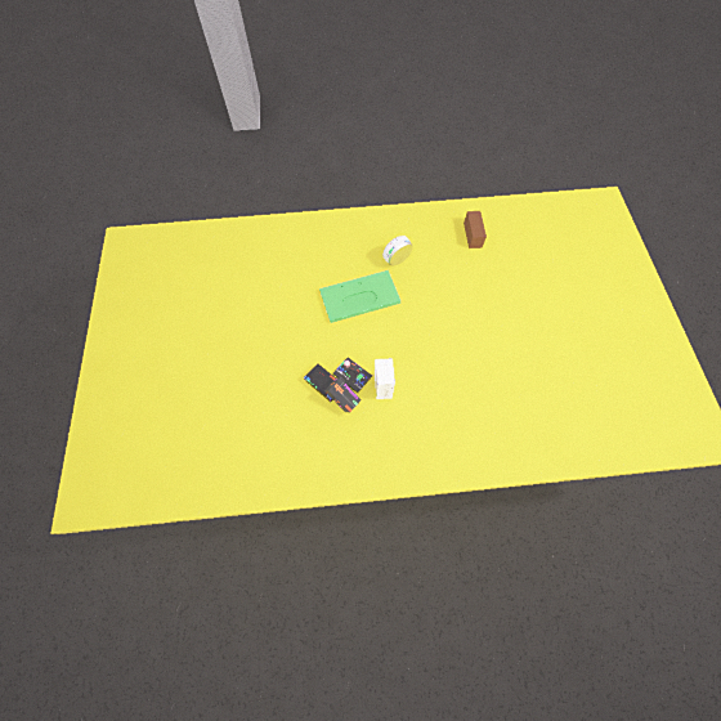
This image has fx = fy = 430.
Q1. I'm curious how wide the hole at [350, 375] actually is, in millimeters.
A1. 30 mm

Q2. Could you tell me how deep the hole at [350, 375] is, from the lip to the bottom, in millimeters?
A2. 5 mm

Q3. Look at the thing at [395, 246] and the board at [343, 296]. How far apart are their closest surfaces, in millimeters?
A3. 15 mm

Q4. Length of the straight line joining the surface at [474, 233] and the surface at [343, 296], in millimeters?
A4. 423 mm

